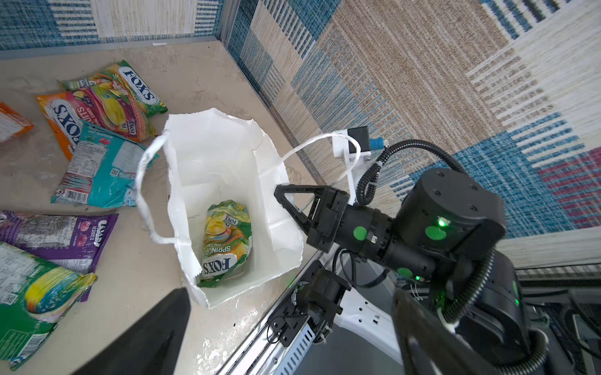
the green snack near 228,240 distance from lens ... 405 mm
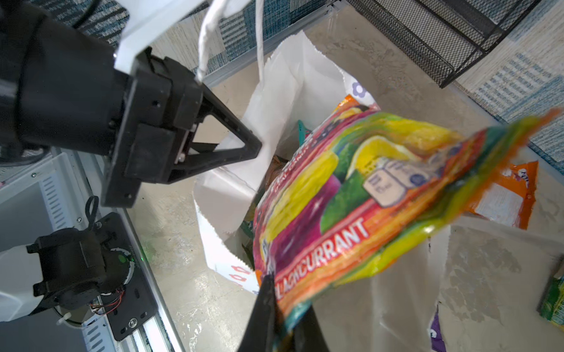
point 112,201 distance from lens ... 107 mm
